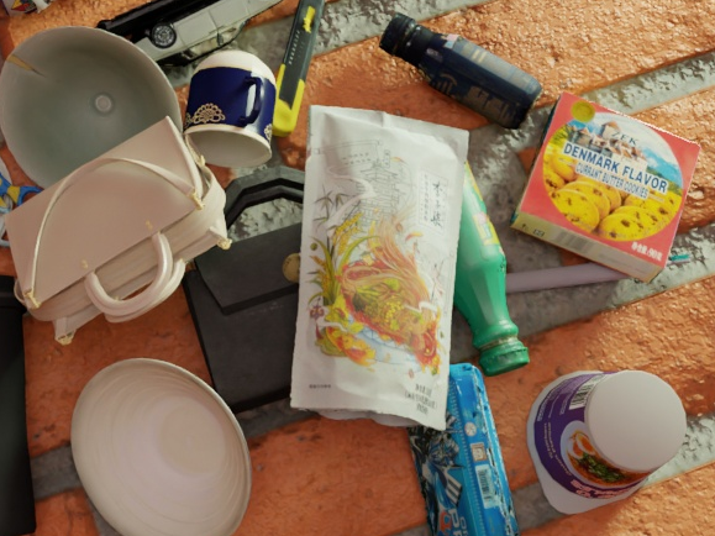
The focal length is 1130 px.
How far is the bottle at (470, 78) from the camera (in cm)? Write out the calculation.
Opposite edges: (387, 26), (529, 109)
True size ≈ 15.8 cm
Apparent size = √((529 - 387)² + (109 - 26)²) = 164 px
Distance from the camera = focal length × true size / apparent size = 1130 × 15.8 / 164 = 108.9 cm
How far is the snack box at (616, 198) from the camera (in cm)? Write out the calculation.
Opposite edges: (533, 159), (679, 216)
True size ≈ 14.7 cm
Apparent size = √((679 - 533)² + (216 - 159)²) = 157 px
Distance from the camera = focal length × true size / apparent size = 1130 × 14.7 / 157 = 105.8 cm
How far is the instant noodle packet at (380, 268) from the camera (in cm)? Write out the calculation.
Opposite edges: (382, 112), (357, 419)
True size ≈ 25.7 cm
Apparent size = √((382 - 357)² + (419 - 112)²) = 308 px
Distance from the camera = focal length × true size / apparent size = 1130 × 25.7 / 308 = 94.3 cm
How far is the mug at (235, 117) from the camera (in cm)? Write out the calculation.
Opposite edges: (231, 50), (231, 169)
True size ≈ 11.0 cm
Apparent size = 169 - 50 = 119 px
Distance from the camera = focal length × true size / apparent size = 1130 × 11.0 / 119 = 104.5 cm
